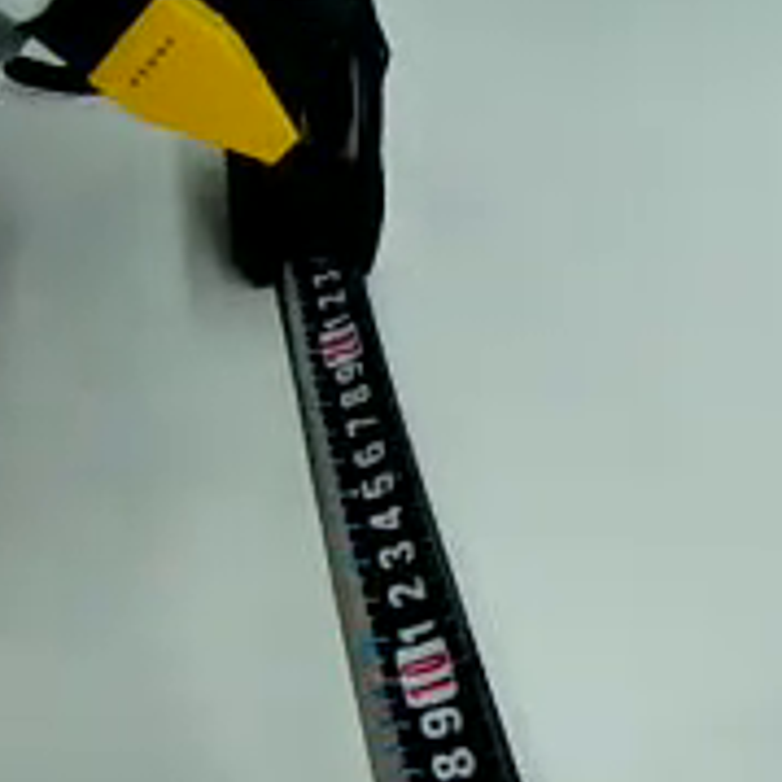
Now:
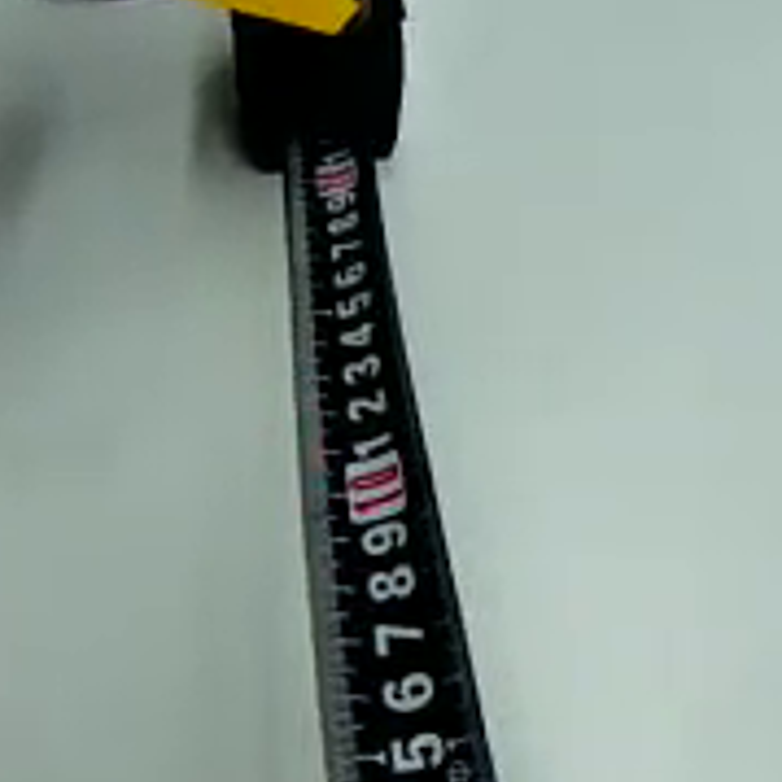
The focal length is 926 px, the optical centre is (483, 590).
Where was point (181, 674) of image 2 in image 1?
[227, 747]
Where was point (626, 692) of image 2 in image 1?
[606, 747]
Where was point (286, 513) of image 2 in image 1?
[305, 603]
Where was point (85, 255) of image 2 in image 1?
[88, 357]
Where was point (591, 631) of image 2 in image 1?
[573, 697]
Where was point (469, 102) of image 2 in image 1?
[429, 212]
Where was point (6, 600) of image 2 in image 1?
[55, 684]
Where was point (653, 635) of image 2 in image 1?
[624, 699]
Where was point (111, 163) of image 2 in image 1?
[101, 264]
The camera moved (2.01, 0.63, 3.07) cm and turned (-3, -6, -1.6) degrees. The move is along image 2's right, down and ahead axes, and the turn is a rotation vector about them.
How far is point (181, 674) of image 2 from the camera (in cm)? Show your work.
Same point in image 1: (227, 747)
Lens distortion: too large to triangulate
Estimated depth ~ 15.8 cm
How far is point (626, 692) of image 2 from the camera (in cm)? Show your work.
Same point in image 1: (606, 747)
Lens distortion: small
With the camera's turn undone = (606, 747) rotated by (3, 6, 1.6) degrees = (701, 705)
Disparity in x = 701 - 626 = 75 px
Pixels from centre = 701 - 483 = 218 px
Depth = (focal length * move right - pixels from centre * move ahead) / disparity = (926 * 2.01 - 218 * 3.07) / 75 = (1861.26 - 669.26) / 75 = 1192 / 75 = 15.9 cm
